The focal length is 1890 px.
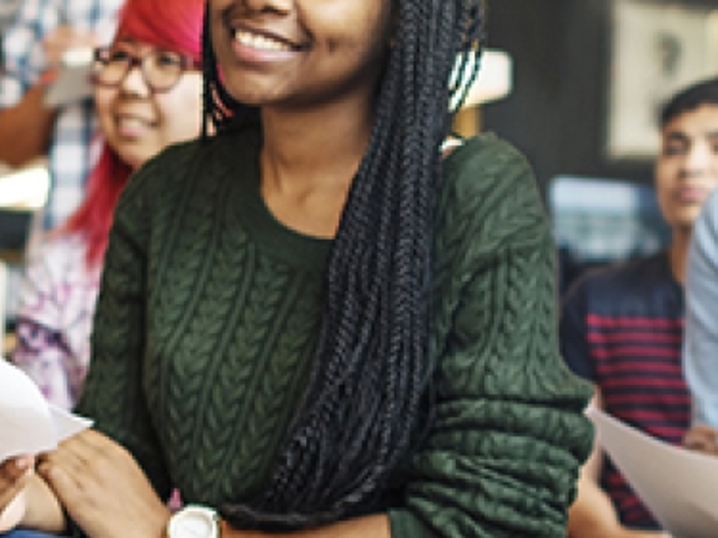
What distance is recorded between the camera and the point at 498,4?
6466 mm

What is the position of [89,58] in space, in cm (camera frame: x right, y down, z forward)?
(-44, -35, 309)

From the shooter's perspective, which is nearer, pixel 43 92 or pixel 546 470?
pixel 546 470

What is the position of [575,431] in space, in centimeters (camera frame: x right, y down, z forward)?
(18, 13, 159)

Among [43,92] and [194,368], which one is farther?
[43,92]

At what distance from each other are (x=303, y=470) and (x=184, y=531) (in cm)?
11

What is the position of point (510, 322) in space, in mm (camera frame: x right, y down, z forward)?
(123, 45, 1591)

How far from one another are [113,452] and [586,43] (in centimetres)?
505

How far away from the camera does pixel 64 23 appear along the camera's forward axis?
3.64 m

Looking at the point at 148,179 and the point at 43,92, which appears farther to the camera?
the point at 43,92

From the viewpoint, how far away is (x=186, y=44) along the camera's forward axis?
8.28 ft

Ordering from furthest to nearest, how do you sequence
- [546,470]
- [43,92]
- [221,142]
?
[43,92] → [221,142] → [546,470]

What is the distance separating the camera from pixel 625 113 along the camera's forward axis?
21.6 feet

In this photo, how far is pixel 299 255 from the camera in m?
1.71

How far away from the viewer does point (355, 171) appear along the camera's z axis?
1.73 metres

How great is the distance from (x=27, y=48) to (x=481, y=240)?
2301 mm

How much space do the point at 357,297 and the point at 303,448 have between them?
5.4 inches

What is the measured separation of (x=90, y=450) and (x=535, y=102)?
4917mm

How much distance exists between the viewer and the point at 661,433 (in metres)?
2.70

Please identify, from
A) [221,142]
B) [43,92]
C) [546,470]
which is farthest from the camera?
[43,92]

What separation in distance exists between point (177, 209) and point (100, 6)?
6.20 feet

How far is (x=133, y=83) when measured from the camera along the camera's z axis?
2.53 metres

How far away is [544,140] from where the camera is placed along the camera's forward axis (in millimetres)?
6396
